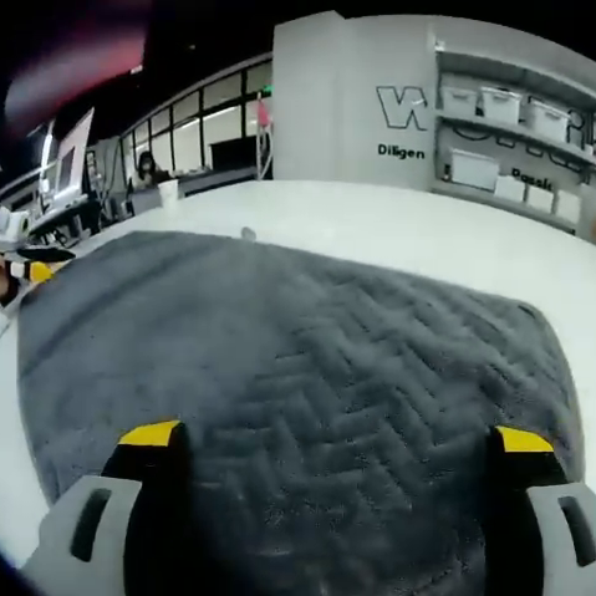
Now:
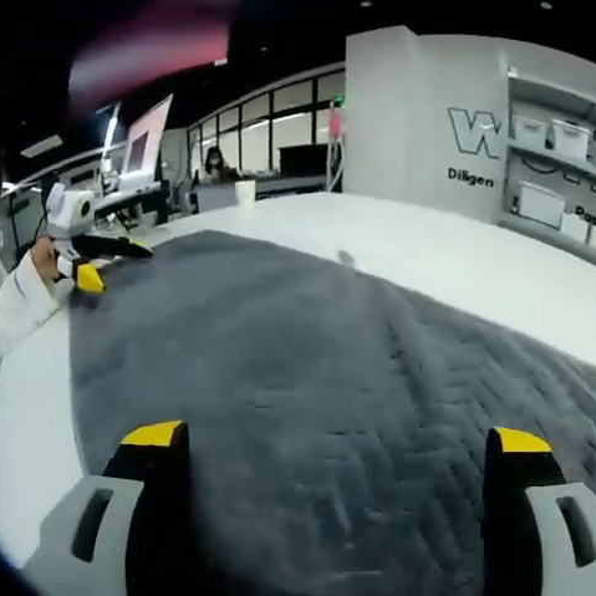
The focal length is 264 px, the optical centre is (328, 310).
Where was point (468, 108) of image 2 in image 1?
[396, 85]
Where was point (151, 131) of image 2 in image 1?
[76, 146]
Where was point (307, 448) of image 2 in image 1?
[177, 386]
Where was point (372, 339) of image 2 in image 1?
[249, 294]
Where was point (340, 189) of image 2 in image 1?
[271, 177]
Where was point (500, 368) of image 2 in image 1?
[377, 304]
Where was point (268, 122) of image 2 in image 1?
[198, 120]
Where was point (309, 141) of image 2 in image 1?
[239, 134]
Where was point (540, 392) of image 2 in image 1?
[424, 322]
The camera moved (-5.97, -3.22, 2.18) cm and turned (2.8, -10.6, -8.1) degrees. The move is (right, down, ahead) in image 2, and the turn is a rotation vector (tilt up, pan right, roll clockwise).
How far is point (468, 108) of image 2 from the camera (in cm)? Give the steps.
In image 1: (396, 85)
Lens distortion: too large to triangulate
Estimated depth ≈ 166.1 cm
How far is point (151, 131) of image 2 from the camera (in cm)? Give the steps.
In image 1: (76, 146)
Lens distortion: too large to triangulate
Estimated depth ≈ 46.2 cm
